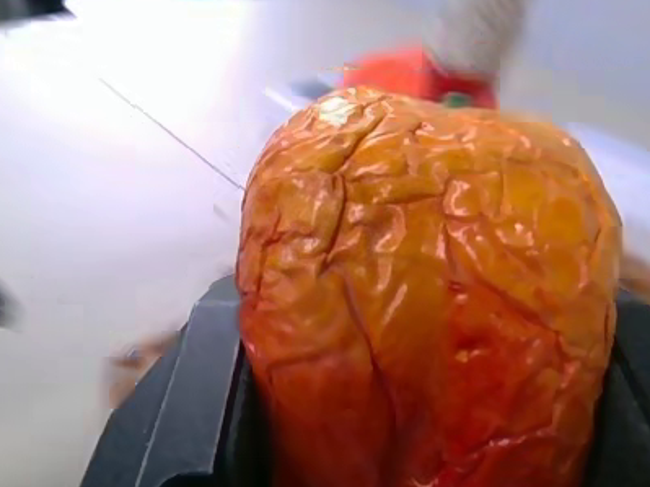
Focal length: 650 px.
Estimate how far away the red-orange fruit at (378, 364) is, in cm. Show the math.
Actual size ~ 3.7 cm
Edge pixels: (246, 353), (602, 385)
Size in pixels = sqrt((602 - 246)**2 + (385 - 353)**2) = 357 px
Distance = focal length * actual size / size in pixels = 650 * 3.7 / 357 = 6.7 cm
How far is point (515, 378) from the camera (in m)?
0.06
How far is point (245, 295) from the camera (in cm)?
7.1
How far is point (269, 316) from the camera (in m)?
0.07
